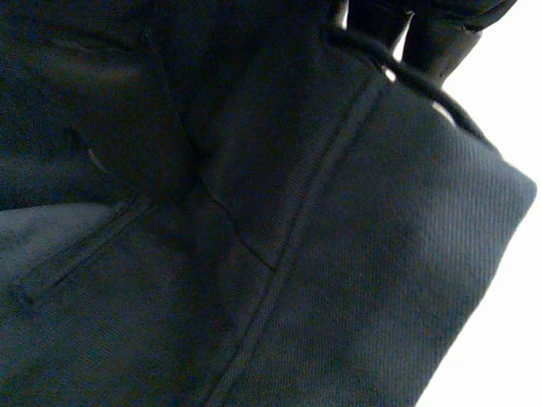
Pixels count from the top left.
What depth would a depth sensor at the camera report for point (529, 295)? 40.4 centimetres
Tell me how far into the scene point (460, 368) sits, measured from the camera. 41.1 centimetres
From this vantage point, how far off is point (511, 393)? 38.6 centimetres
